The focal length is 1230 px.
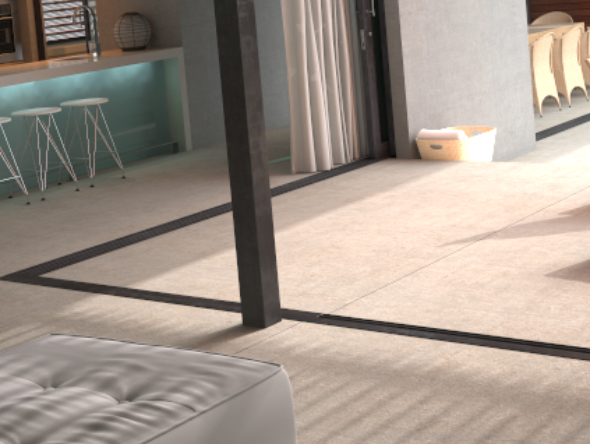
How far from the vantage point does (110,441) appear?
3114 mm

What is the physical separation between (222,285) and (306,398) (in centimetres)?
176

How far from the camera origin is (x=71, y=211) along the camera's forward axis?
327 inches

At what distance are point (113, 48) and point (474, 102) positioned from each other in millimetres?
3244

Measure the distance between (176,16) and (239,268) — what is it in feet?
18.1

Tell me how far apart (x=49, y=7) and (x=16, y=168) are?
4.41m

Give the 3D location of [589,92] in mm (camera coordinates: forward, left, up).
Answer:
(14729, -3442, 1526)

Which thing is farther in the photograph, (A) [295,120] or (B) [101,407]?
(A) [295,120]

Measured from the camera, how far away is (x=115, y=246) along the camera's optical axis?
23.4ft

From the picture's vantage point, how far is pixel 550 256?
630 centimetres

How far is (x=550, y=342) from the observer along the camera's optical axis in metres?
5.00

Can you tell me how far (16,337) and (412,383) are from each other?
1.88 metres

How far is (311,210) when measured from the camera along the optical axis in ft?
25.8

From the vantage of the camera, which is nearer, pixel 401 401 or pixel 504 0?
pixel 401 401

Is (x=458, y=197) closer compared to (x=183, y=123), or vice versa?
(x=458, y=197)

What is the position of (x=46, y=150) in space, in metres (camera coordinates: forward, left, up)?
(8.88, 1.80, 0.51)

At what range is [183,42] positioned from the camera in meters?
10.5

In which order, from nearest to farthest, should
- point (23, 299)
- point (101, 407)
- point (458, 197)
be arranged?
point (101, 407), point (23, 299), point (458, 197)

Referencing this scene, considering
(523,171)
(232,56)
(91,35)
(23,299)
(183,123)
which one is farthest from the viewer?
(91,35)

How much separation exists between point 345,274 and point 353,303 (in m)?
0.53

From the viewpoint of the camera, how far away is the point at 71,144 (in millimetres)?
9727

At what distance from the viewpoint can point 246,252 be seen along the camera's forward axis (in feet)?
17.5

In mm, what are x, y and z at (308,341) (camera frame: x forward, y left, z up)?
(5154, -52, -478)
